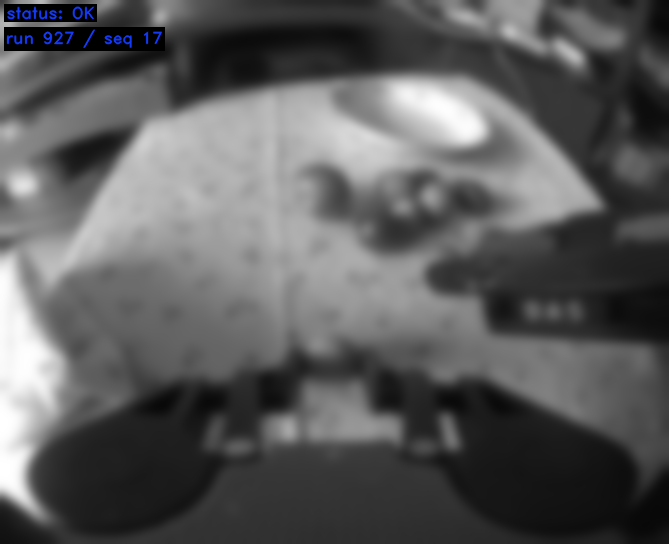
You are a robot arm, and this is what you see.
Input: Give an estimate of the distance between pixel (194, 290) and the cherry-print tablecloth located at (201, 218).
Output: That's roughly 2.7 inches.
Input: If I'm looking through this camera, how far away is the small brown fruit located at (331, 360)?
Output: It's 5.5 inches away.
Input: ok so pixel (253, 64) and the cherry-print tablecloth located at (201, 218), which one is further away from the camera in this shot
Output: The more distant is pixel (253, 64).
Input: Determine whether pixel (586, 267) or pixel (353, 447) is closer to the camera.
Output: Pixel (353, 447) is nearer the lens.
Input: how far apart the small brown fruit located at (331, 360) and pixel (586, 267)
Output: Just about 4.4 inches.
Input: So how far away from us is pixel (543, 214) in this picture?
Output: I'd say 10.3 inches.
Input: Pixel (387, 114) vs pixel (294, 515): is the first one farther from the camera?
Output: Yes
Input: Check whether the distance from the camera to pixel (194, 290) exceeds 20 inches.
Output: No
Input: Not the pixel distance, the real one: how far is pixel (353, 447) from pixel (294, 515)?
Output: 0.9 inches
